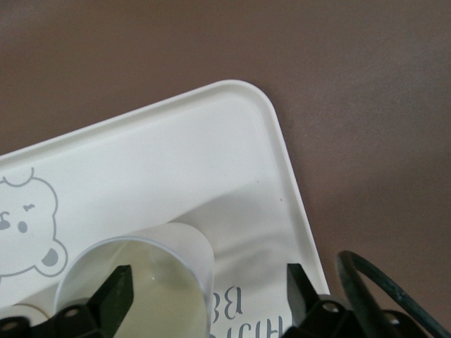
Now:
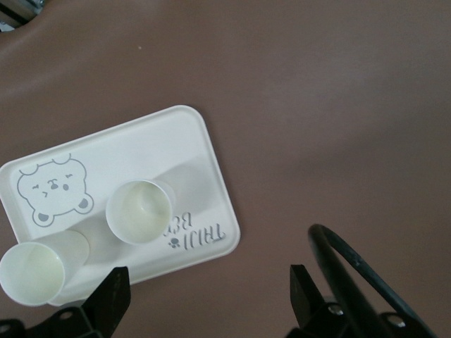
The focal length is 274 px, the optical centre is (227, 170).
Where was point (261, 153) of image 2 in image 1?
[387, 177]
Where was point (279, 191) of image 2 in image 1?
[422, 254]
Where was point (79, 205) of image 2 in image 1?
[44, 261]
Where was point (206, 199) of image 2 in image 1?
[272, 264]
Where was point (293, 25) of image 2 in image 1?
out of view
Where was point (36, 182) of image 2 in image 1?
out of view
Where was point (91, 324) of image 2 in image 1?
on the gripper
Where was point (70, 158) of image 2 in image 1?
[33, 176]
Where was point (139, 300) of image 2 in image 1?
out of view
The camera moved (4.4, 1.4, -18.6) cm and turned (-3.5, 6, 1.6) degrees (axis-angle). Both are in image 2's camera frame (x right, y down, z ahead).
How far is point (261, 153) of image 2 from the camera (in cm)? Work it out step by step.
Match in image 1: (387, 177)
Lens distortion: small
Corrected for the turn = (387, 177) rotated by (3.5, -6, -1.6) degrees = (351, 156)
Parallax in x = 351 − 261 = 90 px
Pixels from centre = 351 − 227 = 124 px
Depth = (focal length × move right − pixels from centre × move ahead) ÷ parallax = (274 × 4.4 − 124 × (-18.6)) ÷ 90 = (1205.6 − (-2306.4)) ÷ 90 = 3512 ÷ 90 = 39.0 cm
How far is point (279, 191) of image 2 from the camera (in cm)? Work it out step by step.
Match in image 1: (422, 254)
Lens distortion: small
Corrected for the turn = (422, 254) rotated by (3.5, -6, -1.6) degrees = (381, 227)
Parallax in x = 381 − 279 = 102 px
Pixels from centre = 381 − 227 = 154 px
Depth = (focal length × move right − pixels from centre × move ahead) ÷ parallax = (274 × 4.4 − 154 × (-18.6)) ÷ 102 = (1205.6 − (-2864.4)) ÷ 102 = 4070 ÷ 102 = 39.9 cm
